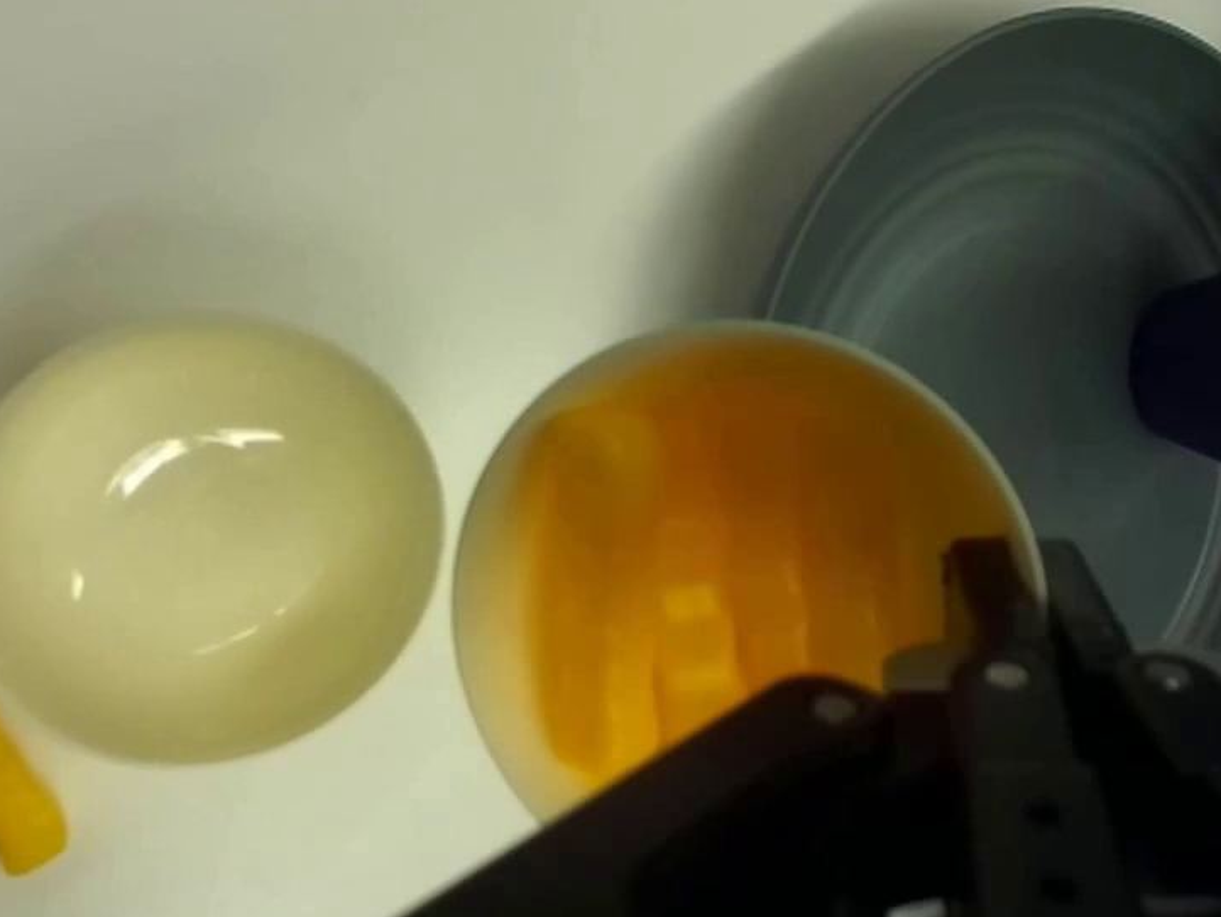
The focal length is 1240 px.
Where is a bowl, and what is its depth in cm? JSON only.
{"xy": [200, 496], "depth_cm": 23.9}
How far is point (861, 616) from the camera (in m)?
0.171
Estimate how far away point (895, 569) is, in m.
0.170
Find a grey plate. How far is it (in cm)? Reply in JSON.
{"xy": [1071, 170], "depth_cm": 36.5}
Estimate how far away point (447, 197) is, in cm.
27.5
